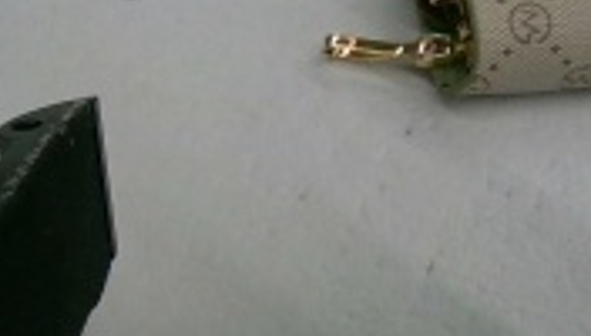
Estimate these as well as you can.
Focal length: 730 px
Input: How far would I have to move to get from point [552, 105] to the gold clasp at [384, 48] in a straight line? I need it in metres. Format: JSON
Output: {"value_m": 0.039}
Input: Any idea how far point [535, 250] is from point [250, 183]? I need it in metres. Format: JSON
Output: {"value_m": 0.057}
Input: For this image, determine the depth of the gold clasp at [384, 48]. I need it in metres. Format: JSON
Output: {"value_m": 0.160}
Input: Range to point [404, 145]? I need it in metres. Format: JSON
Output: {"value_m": 0.153}
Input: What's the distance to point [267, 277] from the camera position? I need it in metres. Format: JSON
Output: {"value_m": 0.135}
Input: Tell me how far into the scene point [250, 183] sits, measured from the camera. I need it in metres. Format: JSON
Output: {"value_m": 0.148}
